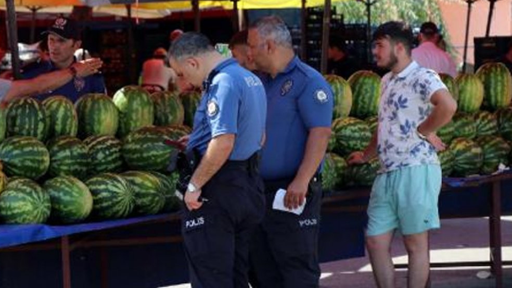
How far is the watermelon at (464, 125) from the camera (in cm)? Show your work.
Edges: (464, 113), (464, 137)
Actual size ≈ 18.9 cm
Apparent size = 137 - 113 = 24 px
Focal length ≈ 1070 px
Depth = focal length × actual size / apparent size = 1070 × 18.9 / 24 = 842.6 cm
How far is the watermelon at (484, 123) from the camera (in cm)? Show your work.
Edges: (485, 110), (485, 135)
Actual size ≈ 19.9 cm
Apparent size = 135 - 110 = 25 px
Depth = focal length × actual size / apparent size = 1070 × 19.9 / 25 = 851.7 cm
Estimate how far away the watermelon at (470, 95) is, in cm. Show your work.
Edges: (470, 73), (470, 112)
Actual size ≈ 31.0 cm
Apparent size = 112 - 73 = 39 px
Depth = focal length × actual size / apparent size = 1070 × 31.0 / 39 = 850.5 cm
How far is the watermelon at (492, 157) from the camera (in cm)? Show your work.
Edges: (492, 135), (492, 173)
Actual size ≈ 29.1 cm
Apparent size = 173 - 135 = 38 px
Depth = focal length × actual size / apparent size = 1070 × 29.1 / 38 = 819.4 cm
